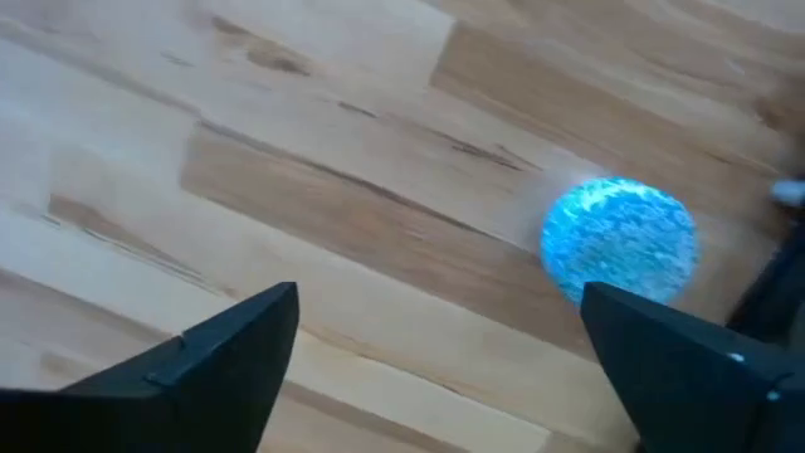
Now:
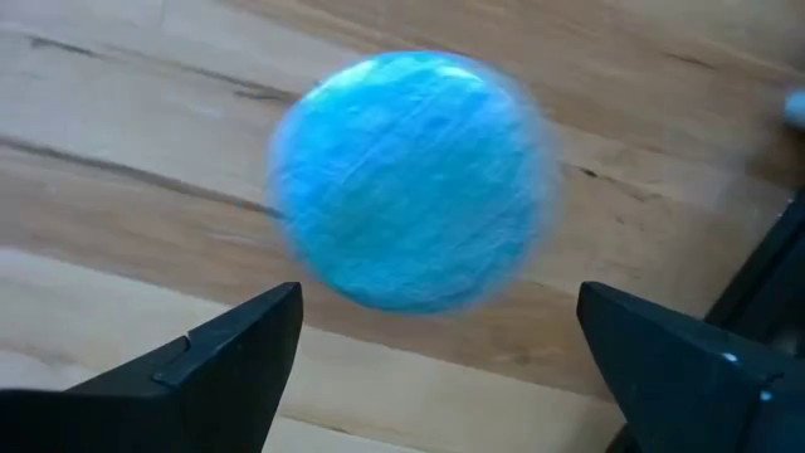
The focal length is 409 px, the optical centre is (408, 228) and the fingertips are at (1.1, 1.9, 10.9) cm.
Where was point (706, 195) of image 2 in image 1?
[730, 242]
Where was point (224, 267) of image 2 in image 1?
[407, 254]
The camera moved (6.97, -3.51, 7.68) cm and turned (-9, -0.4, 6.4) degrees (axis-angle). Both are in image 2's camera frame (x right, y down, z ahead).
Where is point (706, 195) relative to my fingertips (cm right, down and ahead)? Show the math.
In image 1: (730, 242)
Lens distortion: small
Without the rotation = (730, 242) rotated by (9, 0.4, -6.4) degrees = (735, 140)
Shift in y = 140 − 195 = -55 px
Pixels from centre = 140 − 228 = -88 px
Depth = (focal length × move down − pixels from centre × move ahead) / shift = (409 × (-3.51) − (-88) × 7.68) / (-55) = (-1435.59 − (-675.84)) / (-55) = -759.75 / (-55) = 13.8 cm
Right of the camera = (x − centre x) × depth / focal length = (706 − 408) × 13.8 / 409 = 10.1 cm
Down from the camera = (y − centre y) × depth / focal length = (195 − 228) × 13.8 / 409 = -1.1 cm
Offset = (right, down, depth) − fingertips = (10.1, -1.1, 13.8) − (1.1, 1.9, 10.9) = (9.0, -3.0, 2.9) cm
If I closed now, would that point be between the fingertips? no
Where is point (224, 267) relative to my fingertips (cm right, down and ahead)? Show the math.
In image 1: (407, 254)
Lens distortion: small
Without the rotation = (407, 254) rotated by (9, 0.4, -6.4) degrees = (409, 190)
Shift in x = 409 − 224 = 185 px
Pixels from centre = 409 − 408 = 1 px
Depth = (focal length × move right − pixels from centre × move ahead) / shift = (409 × 6.97 − 1 × 7.68) / 185 = (2850.73 − 7.68) / 185 = 2843.05 / 185 = 15.4 cm
Right of the camera = (x − centre x) × depth / focal length = (224 − 408) × 15.4 / 409 = -6.9 cm
Down from the camera = (y − centre y) × depth / focal length = (267 − 228) × 15.4 / 409 = 1.5 cm
Offset = (right, down, depth) − fingertips = (-6.9, 1.5, 15.4) − (1.1, 1.9, 10.9) = (-8.0, -0.4, 4.5) cm
If I closed now, would that point be between the fingertips? no
